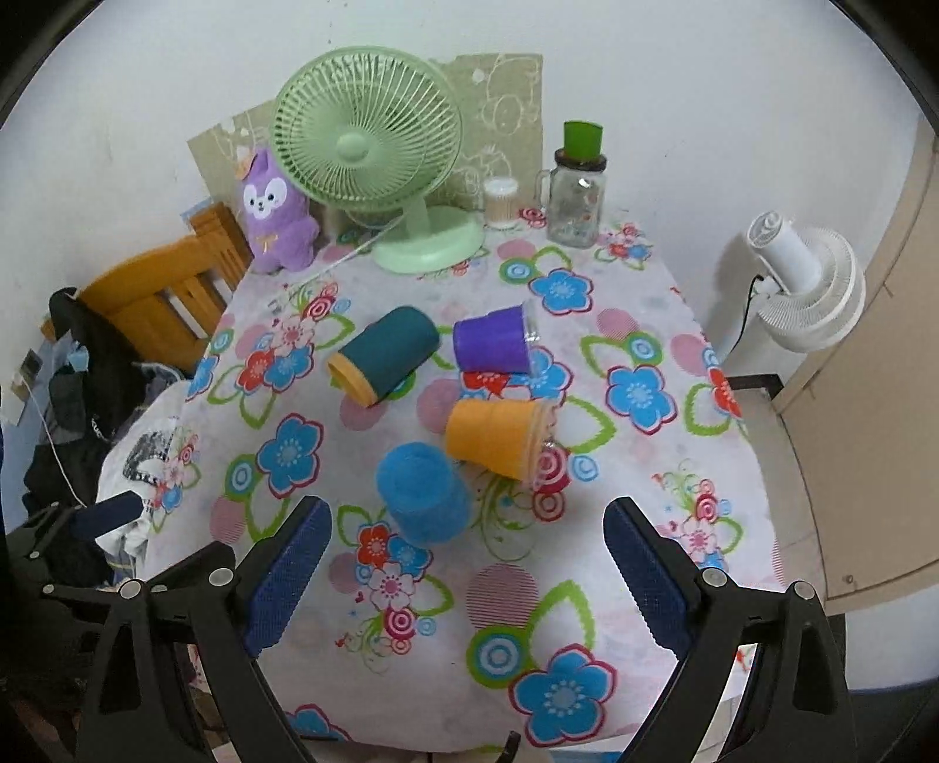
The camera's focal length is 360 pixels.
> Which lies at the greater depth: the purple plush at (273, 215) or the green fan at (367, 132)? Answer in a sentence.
The purple plush sits farther back.
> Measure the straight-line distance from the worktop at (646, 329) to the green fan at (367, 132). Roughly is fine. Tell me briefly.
Around 38 cm.
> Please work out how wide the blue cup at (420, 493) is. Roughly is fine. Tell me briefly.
Roughly 6 cm.
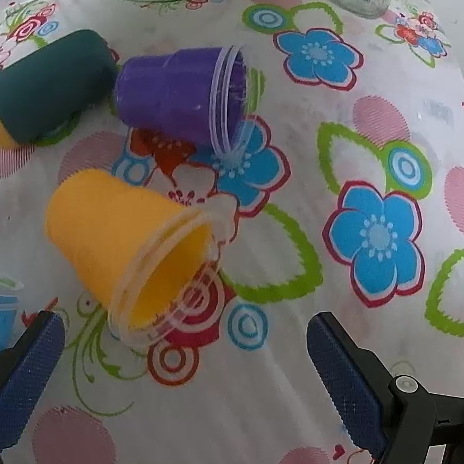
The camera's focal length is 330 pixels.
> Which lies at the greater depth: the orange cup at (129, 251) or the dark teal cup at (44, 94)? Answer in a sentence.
The dark teal cup sits farther back.
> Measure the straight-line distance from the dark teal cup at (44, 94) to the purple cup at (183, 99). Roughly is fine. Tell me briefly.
Around 11 cm.
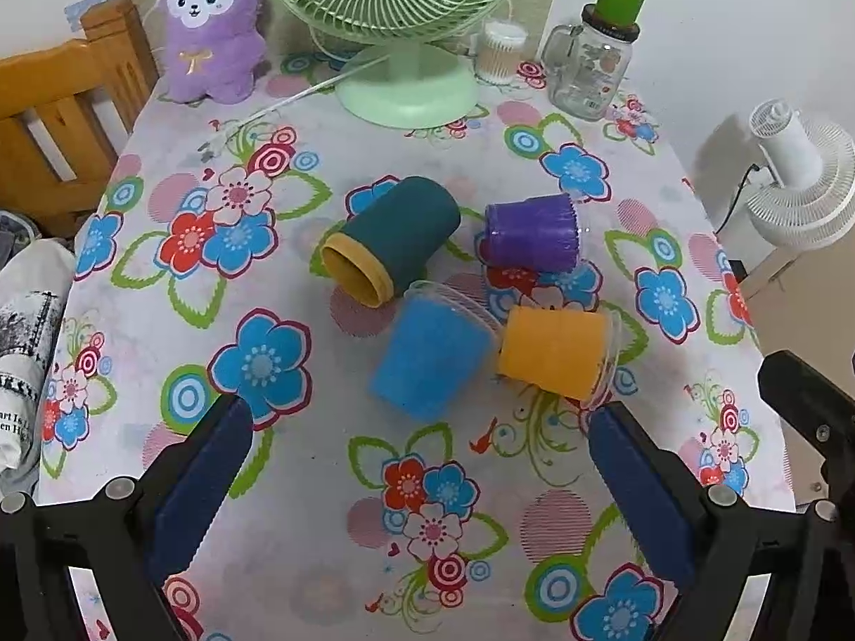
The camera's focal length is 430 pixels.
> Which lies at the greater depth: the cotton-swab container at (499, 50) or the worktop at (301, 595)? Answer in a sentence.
The cotton-swab container sits farther back.
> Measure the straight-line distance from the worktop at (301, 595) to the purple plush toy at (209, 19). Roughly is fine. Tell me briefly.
Around 55 cm.
